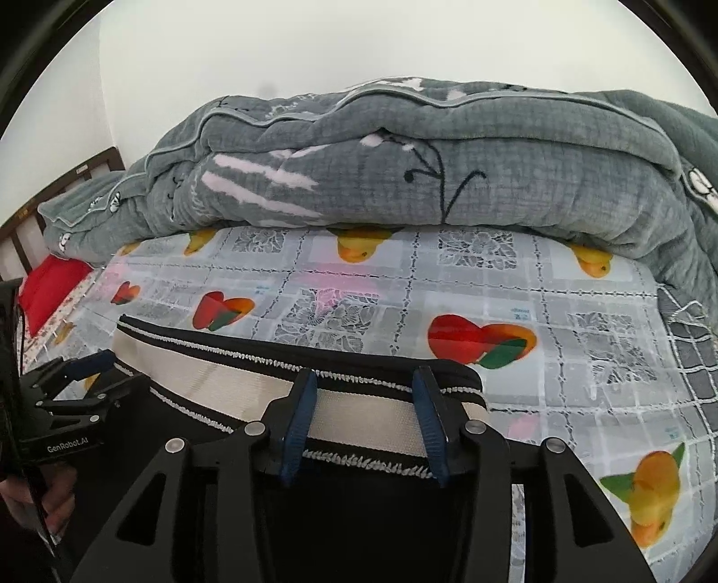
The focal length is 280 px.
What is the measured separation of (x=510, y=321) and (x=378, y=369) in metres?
0.129

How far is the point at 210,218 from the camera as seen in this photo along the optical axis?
13.14 inches

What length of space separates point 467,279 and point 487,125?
0.138 metres

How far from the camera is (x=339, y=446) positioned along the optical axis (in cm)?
10.4

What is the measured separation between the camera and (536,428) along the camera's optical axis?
5.01 inches

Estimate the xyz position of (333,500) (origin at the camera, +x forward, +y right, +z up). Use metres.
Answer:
(0.089, -0.012, -0.076)

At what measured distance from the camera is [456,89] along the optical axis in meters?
0.201

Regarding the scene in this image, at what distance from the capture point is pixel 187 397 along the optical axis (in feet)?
0.417

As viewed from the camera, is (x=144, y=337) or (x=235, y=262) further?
(x=235, y=262)

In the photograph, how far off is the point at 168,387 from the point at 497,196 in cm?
27.9

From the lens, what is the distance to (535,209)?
0.656 feet

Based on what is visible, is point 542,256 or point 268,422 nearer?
point 268,422

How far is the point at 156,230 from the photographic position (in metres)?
0.418

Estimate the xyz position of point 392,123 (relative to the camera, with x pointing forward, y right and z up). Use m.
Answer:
(0.212, 0.025, 0.166)

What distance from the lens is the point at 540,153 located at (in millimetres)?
171

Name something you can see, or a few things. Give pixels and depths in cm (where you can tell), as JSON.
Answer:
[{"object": "fruit-patterned sheet", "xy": [560, 314], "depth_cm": 18.9}, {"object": "wooden headboard", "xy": [67, 179]}, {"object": "red cushion", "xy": [49, 292]}, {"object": "bulky grey quilt", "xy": [448, 170], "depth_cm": 20.4}, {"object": "waistband", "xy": [368, 412], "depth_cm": 11.2}]

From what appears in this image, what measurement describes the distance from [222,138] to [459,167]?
30.2 centimetres

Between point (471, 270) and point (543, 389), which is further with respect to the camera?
point (471, 270)
